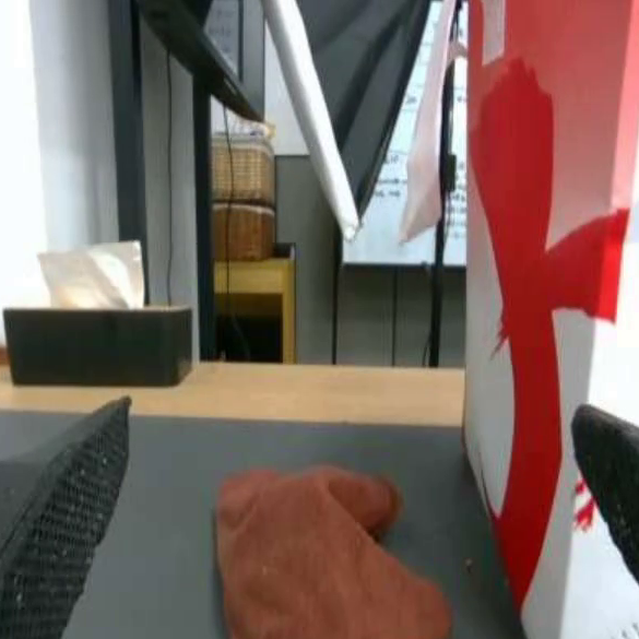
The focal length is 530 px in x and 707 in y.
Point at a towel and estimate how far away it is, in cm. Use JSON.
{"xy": [322, 607], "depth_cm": 23.2}
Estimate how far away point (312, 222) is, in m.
2.57
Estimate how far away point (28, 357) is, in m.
0.71
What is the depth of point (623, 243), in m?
0.20
